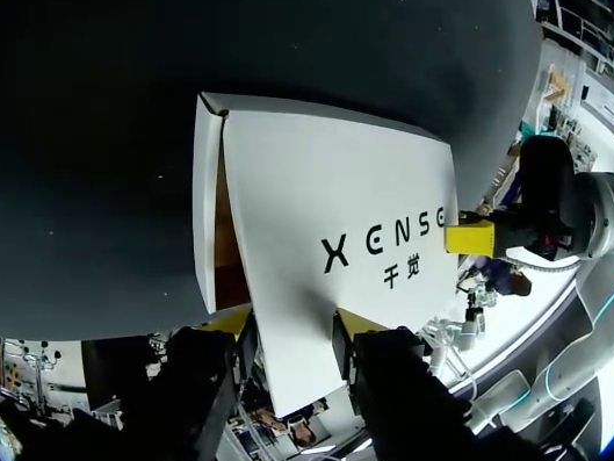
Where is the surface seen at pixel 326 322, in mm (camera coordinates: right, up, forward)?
(10, -47, 119)

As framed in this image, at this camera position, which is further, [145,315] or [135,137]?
[145,315]

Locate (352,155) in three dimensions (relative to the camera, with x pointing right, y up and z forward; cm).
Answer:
(2.3, 3.7, 11.7)

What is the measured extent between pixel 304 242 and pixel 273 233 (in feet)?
0.052

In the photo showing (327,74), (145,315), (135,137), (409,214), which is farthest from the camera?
(145,315)

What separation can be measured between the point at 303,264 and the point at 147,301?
6.22 inches

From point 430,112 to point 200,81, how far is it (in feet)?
0.694

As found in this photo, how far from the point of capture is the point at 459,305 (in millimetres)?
3575

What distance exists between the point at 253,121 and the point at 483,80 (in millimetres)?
330

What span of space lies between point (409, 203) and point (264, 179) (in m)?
0.106

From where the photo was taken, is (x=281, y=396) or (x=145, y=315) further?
(x=145, y=315)

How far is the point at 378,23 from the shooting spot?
11.7 cm

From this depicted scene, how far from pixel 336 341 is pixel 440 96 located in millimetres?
242

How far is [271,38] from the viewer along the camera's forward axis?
3.92 inches

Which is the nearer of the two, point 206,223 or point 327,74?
point 206,223

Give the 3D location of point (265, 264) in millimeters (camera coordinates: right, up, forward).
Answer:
(-16, -13, 96)

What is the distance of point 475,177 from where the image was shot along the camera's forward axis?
0.400 meters

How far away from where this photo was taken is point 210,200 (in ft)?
0.319

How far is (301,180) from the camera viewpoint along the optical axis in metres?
0.101

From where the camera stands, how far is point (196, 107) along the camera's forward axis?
103 millimetres

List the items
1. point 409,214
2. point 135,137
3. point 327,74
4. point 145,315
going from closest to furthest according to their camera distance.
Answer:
1. point 135,137
2. point 327,74
3. point 409,214
4. point 145,315

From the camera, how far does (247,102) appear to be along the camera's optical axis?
0.312ft

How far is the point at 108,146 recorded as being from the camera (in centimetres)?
9.0
